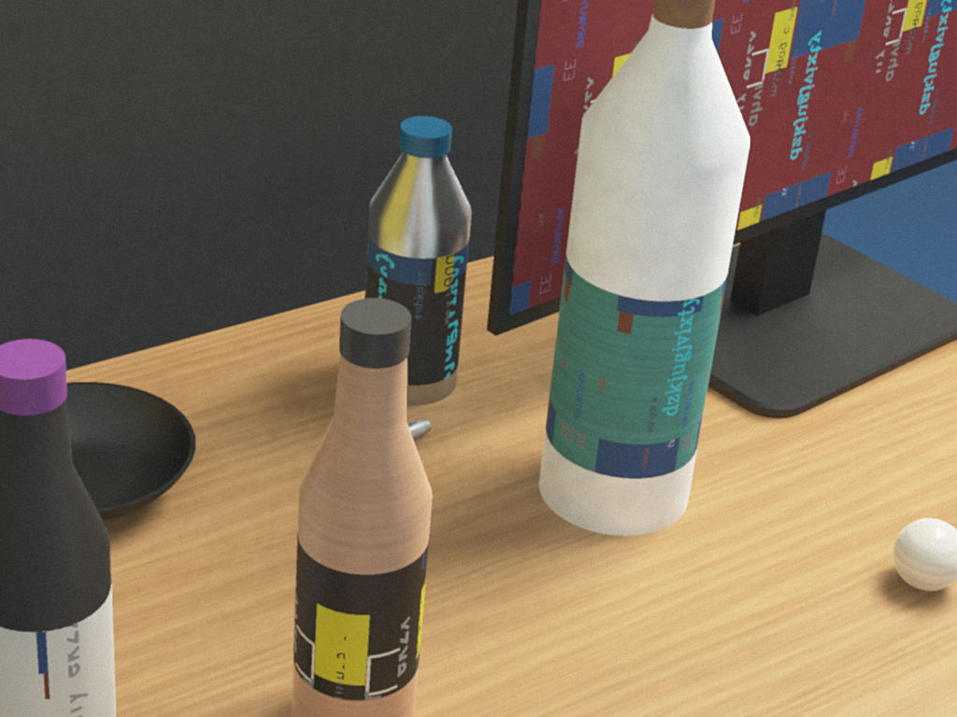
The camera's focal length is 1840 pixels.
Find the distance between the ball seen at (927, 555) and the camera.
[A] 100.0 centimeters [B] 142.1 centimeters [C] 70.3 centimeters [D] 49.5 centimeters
[A] 100.0 centimeters

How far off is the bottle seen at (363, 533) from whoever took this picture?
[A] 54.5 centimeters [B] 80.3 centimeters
[B] 80.3 centimeters

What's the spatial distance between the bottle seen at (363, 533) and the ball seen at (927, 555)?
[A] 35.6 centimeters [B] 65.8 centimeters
[A] 35.6 centimeters

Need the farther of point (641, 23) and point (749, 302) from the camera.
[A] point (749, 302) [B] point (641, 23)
[A] point (749, 302)

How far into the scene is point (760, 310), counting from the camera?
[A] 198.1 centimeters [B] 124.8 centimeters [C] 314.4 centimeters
[B] 124.8 centimeters

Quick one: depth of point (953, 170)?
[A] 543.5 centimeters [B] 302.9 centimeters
[B] 302.9 centimeters

